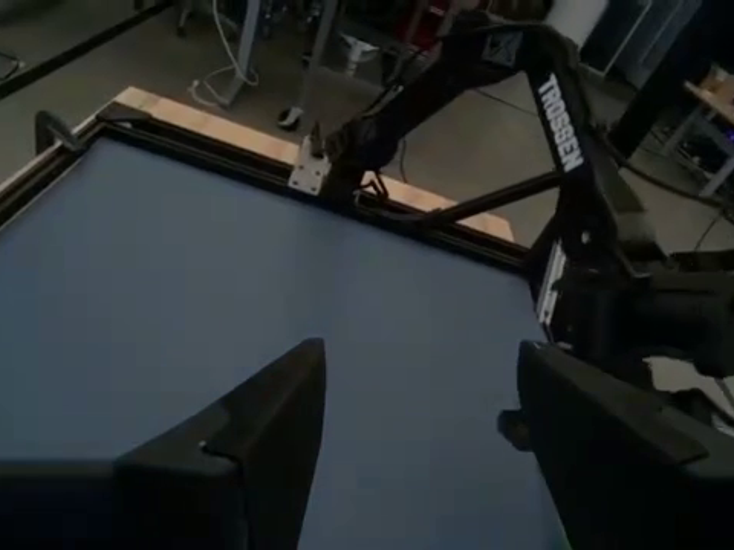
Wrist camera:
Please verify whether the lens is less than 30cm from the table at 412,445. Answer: nope
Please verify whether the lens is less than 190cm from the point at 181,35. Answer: nope
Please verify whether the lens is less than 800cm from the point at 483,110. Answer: yep
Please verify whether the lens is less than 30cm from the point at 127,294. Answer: nope
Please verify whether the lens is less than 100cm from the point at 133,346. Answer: yep
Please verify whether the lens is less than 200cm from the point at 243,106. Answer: nope
